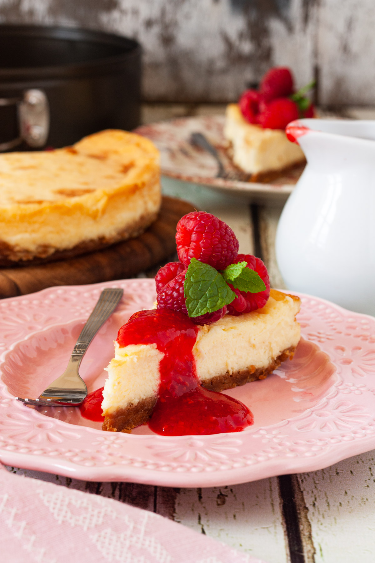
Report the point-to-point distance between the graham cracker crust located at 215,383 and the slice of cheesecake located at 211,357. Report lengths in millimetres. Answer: Around 11 millimeters
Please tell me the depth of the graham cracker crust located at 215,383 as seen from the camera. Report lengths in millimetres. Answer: Around 363 millimeters
